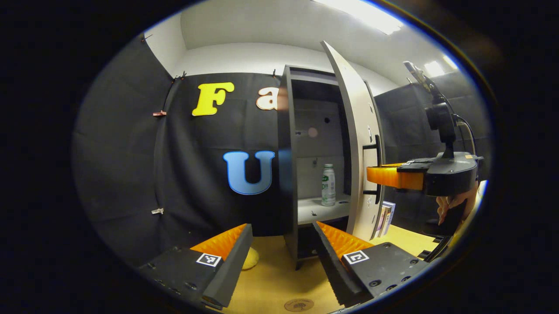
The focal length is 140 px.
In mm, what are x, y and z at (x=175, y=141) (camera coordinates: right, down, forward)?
(-687, -127, 750)

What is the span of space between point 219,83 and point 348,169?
44.12 inches

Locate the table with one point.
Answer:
[280,279]

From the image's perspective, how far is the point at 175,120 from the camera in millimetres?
757

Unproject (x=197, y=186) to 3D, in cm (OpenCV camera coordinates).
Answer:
(-51.0, 20.7, 76.9)

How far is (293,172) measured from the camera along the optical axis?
0.406 meters

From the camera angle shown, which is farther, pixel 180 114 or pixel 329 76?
pixel 180 114

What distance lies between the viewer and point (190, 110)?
790 millimetres

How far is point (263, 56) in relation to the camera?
3.303 ft

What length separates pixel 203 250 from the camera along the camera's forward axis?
78 mm

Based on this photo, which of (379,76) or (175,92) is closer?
(175,92)

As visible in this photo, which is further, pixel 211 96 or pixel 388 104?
pixel 388 104

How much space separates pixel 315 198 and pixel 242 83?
1.047m

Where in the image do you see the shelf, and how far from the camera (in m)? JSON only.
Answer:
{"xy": [321, 208], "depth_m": 0.527}

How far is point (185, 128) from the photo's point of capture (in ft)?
2.543

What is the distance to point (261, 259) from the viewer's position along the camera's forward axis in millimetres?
535

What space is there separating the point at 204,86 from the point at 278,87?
59.3 cm

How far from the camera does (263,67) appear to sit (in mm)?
989

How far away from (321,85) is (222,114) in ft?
2.172

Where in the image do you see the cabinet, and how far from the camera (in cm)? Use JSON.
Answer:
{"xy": [305, 144], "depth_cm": 73.0}
